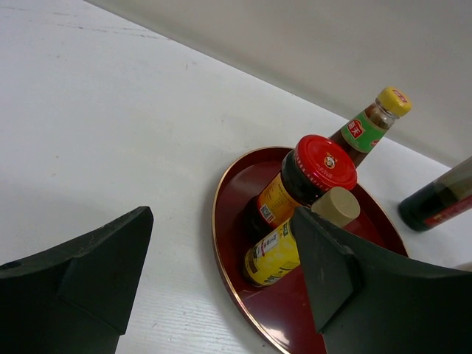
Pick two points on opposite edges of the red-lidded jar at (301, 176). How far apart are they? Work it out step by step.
True size ≈ 13.1 cm
Edge pixels: (245, 207), (345, 153)
Size in the image = √((345 − 245)² + (207 − 153)²) = 114 px
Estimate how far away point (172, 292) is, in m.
0.279
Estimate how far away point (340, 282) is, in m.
0.085
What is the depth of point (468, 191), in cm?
42.2
